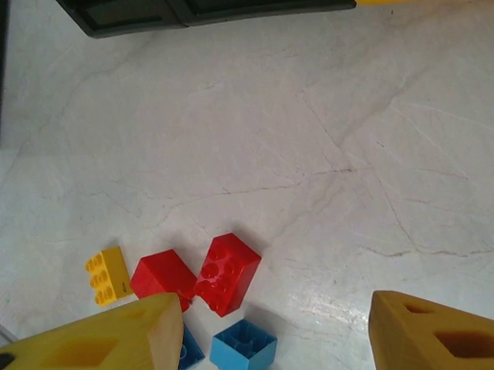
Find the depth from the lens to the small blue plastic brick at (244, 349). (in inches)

9.7 inches

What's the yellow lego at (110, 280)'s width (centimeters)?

3.5 centimeters

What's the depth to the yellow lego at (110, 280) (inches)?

13.5 inches

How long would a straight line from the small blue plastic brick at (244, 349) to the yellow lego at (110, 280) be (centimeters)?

16.1 centimeters

